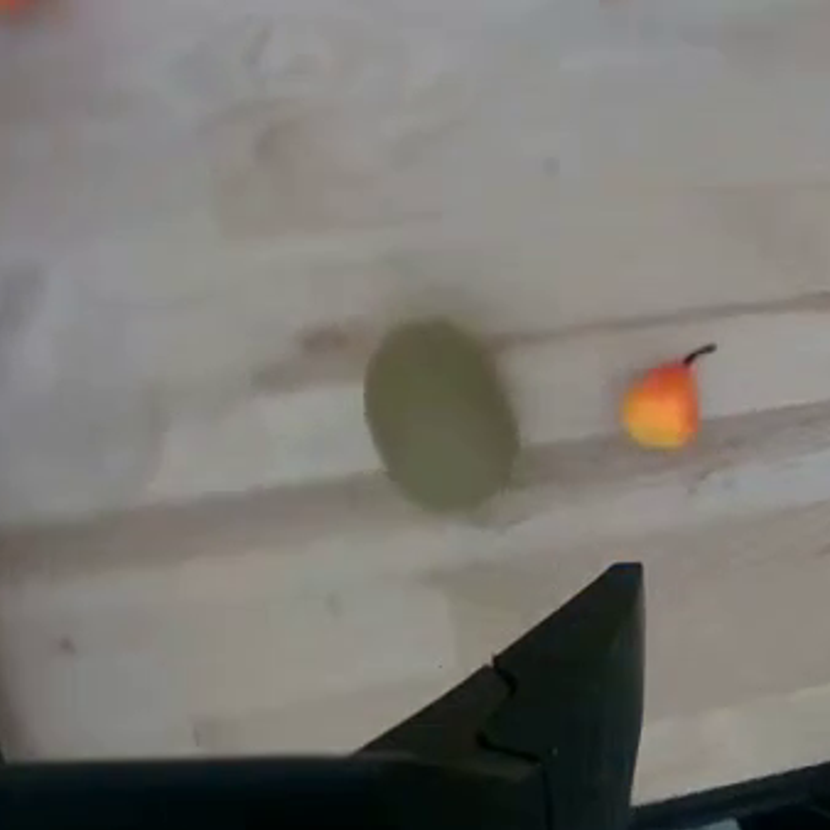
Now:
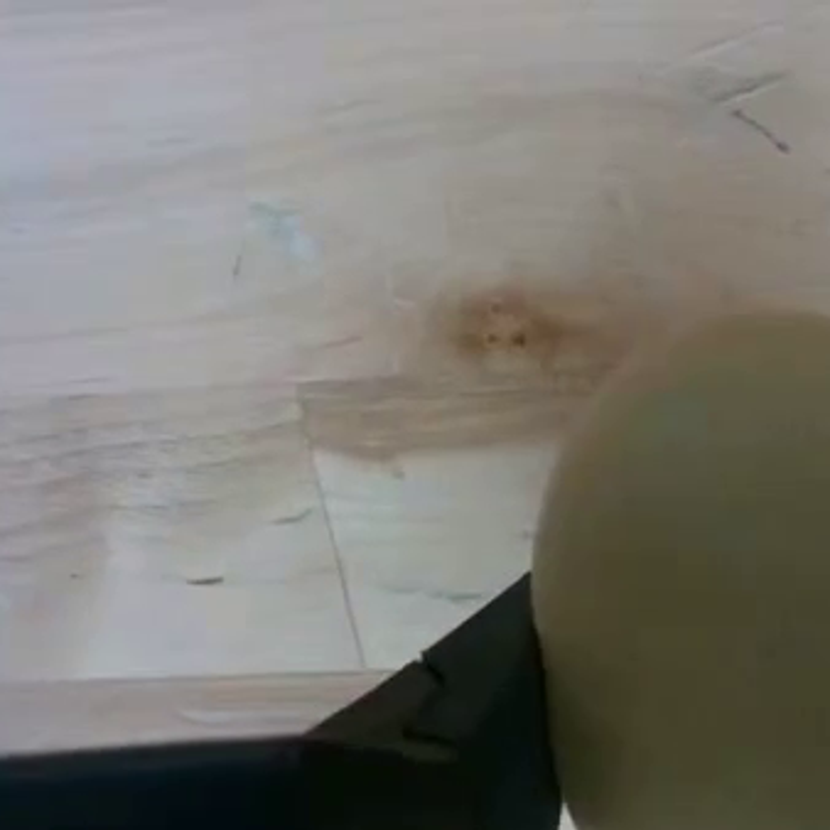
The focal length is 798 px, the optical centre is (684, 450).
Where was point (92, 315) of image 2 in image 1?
[181, 344]
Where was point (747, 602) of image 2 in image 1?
[409, 384]
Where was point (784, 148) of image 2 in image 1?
[426, 273]
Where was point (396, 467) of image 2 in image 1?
[300, 392]
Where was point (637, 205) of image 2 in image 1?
[380, 293]
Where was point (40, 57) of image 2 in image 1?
[171, 259]
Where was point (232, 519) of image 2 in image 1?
[233, 420]
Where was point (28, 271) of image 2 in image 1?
[157, 330]
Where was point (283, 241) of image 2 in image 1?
[256, 313]
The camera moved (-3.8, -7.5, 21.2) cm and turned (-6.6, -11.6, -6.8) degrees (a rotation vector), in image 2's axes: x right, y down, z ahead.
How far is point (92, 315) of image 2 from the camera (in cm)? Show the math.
Same point in image 1: (181, 344)
Lens distortion: too large to triangulate
Estimated depth ≈ 10.5 cm
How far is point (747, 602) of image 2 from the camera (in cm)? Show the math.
Same point in image 1: (409, 384)
Lens distortion: small
Without the rotation = (409, 384) rotated by (6.6, 11.6, 6.8) degrees = (591, 273)
Shift in y = 273 - 602 = -329 px
Pixels from centre = 273 - 450 = -177 px
Depth = (focal length × move down - pixels from centre × move ahead) / shift = (798 × (-7.5) - (-177) × 21.2) / (-329) = (-5985 - (-3752.4)) / (-329) = -2232.6 / (-329) = 6.8 cm
